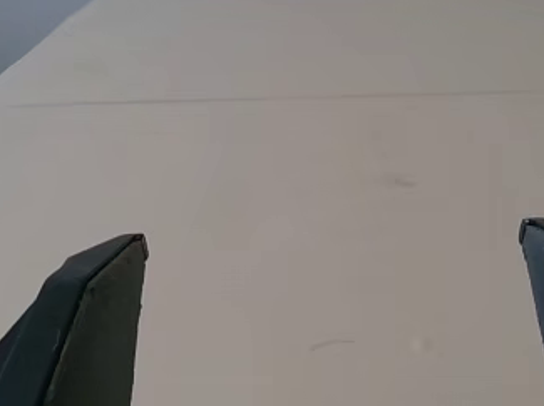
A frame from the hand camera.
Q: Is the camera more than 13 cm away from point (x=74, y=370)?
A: no
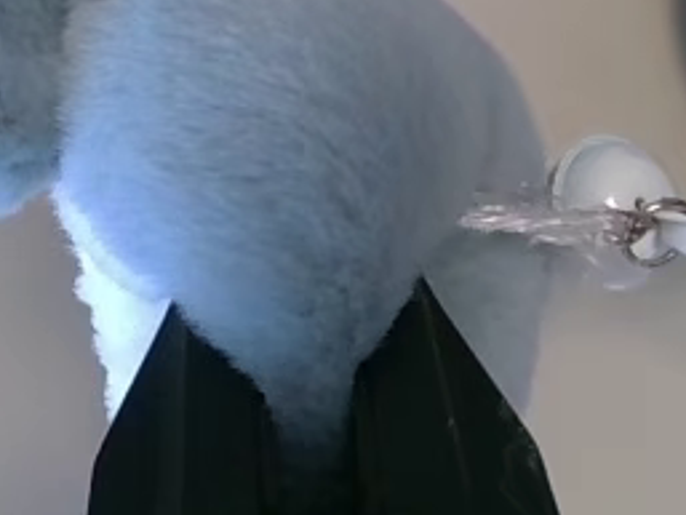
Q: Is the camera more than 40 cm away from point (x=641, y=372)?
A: no
